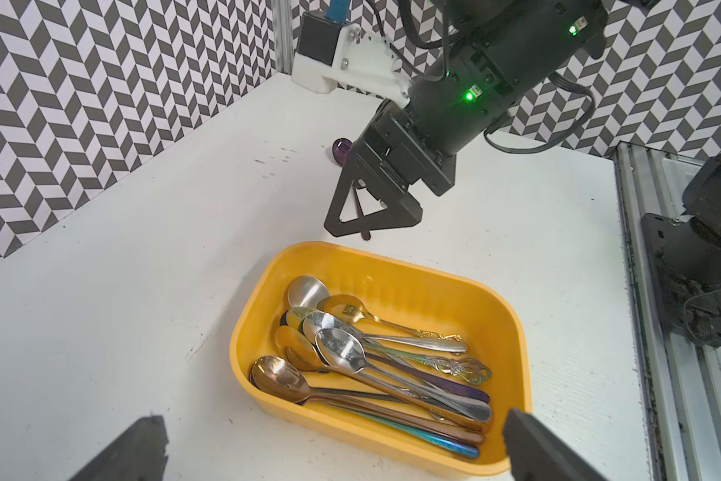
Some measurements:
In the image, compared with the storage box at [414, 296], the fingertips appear lower.
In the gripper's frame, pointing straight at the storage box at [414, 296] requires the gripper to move down.
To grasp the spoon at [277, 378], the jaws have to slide left.
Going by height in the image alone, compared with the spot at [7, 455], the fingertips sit higher.
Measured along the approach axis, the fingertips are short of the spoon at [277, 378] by 16 cm.
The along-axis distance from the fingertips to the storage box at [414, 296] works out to 23 cm.
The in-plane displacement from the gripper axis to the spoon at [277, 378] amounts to 3 cm to the left and 17 cm down.
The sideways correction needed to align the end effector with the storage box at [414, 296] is 11 cm to the right.
